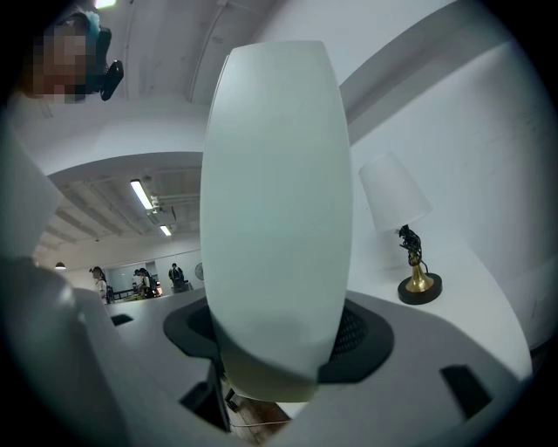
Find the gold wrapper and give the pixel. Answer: Not in the image
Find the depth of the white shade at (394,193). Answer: Around 0.247 meters
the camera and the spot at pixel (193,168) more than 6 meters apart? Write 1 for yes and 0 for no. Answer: 0
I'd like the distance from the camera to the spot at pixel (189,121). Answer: Around 1.133 meters
